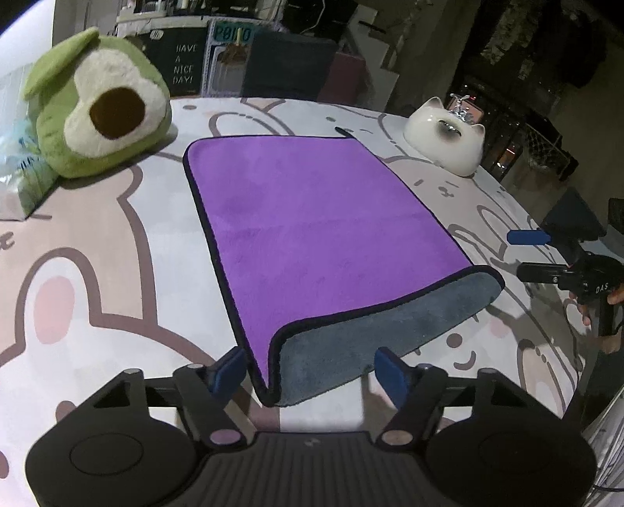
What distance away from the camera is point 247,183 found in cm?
29.2

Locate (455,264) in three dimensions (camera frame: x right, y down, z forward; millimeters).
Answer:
(171, -24, 315)

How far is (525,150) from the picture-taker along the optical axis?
1.405 meters

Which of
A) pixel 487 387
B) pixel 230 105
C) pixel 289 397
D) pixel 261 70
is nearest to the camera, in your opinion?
pixel 487 387

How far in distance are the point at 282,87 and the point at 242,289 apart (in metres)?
1.140

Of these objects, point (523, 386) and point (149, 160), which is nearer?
point (523, 386)

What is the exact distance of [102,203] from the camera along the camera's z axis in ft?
0.753

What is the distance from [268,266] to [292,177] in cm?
14.1

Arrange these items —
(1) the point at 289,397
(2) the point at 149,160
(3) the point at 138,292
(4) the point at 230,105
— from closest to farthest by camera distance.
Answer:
(1) the point at 289,397 → (3) the point at 138,292 → (2) the point at 149,160 → (4) the point at 230,105

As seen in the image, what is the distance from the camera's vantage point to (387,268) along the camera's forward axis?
0.273 m

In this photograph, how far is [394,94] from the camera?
97.89 inches

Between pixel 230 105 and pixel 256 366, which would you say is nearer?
pixel 256 366

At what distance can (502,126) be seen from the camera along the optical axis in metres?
2.013

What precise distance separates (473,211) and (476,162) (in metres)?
0.148

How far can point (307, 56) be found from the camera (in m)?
0.913

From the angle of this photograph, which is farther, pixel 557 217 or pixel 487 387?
pixel 557 217

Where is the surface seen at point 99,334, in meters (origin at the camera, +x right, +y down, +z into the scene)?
(-0.148, 0.035, 0.163)

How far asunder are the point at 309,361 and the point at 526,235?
0.295 metres

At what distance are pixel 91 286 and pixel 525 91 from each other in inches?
121.24

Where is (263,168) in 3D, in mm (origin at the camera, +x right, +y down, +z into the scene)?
(-54, -135, 316)

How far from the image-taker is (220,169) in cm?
29.6

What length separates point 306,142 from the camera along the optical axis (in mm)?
390

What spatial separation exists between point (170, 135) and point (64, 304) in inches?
10.71
